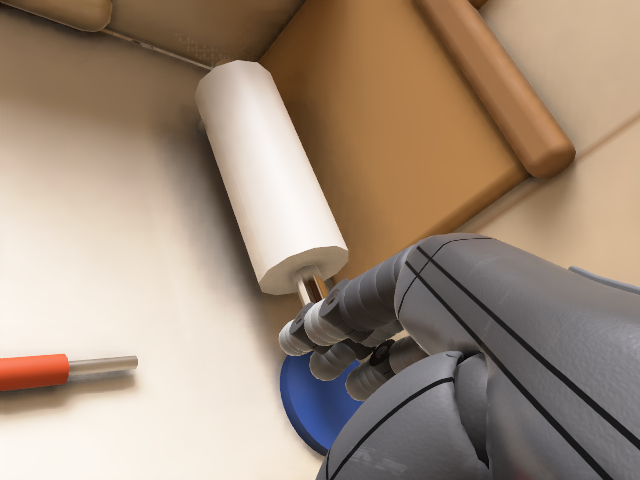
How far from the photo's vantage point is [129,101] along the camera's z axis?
45.0cm

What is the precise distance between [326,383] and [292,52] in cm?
31.5

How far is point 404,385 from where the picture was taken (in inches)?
3.10

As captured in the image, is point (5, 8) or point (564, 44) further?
point (5, 8)

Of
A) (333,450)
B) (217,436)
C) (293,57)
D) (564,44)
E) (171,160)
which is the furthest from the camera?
(293,57)

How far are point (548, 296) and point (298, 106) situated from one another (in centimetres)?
46.3

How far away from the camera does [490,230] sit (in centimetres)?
38.1

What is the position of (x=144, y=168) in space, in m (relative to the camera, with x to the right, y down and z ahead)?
(-0.135, -0.055, 0.417)

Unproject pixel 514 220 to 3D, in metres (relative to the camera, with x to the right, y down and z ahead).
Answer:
(0.132, -0.013, 0.369)

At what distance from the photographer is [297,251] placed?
36.2 cm

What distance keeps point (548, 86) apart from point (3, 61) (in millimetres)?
378

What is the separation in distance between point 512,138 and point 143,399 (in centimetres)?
28.0

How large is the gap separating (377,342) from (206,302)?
9.10 inches

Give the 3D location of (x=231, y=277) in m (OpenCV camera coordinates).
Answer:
(-0.067, 0.029, 0.413)

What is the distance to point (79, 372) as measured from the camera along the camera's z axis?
0.287 meters

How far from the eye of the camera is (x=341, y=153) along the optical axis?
0.471 m

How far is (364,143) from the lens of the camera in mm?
454

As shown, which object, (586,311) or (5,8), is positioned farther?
(5,8)

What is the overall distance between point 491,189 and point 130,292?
0.820ft

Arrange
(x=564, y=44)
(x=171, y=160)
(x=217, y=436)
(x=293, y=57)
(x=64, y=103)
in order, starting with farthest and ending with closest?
(x=293, y=57)
(x=171, y=160)
(x=64, y=103)
(x=564, y=44)
(x=217, y=436)

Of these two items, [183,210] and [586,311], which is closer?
[586,311]

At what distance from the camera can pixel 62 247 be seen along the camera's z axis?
0.333 metres

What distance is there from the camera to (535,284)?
0.262ft
